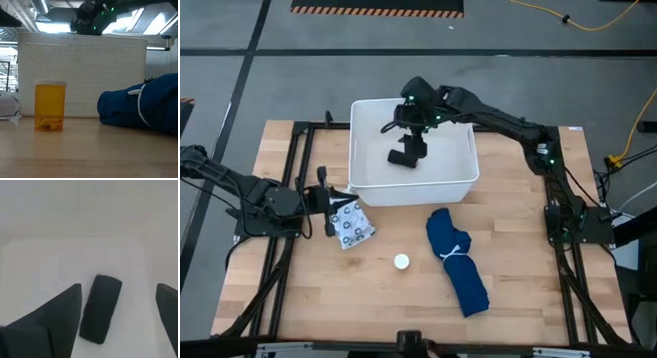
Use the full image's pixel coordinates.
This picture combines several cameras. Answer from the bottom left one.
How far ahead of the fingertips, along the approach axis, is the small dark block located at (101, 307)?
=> It's 131 mm.
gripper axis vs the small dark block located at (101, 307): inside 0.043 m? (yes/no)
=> No
